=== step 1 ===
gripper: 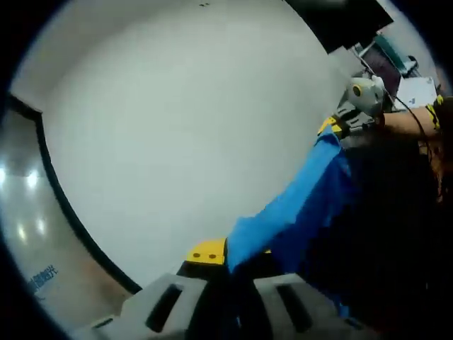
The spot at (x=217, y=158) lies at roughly 0.696 m from the camera.
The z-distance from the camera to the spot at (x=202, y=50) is 0.709 m.
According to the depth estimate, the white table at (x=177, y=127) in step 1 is 0.650 m from the camera.
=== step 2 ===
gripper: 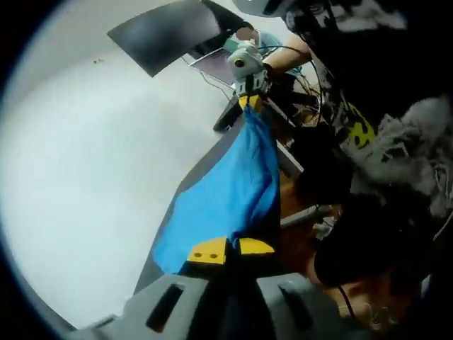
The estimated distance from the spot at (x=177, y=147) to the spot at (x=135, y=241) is 0.709 m.
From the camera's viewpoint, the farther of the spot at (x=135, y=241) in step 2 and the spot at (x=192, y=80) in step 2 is the spot at (x=192, y=80) in step 2.
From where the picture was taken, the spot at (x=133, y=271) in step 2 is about 0.483 m away.
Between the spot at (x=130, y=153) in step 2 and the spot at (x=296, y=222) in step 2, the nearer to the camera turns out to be the spot at (x=130, y=153) in step 2.
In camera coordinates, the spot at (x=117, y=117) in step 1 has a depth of 0.559 m.
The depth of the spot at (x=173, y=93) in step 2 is 1.305 m.
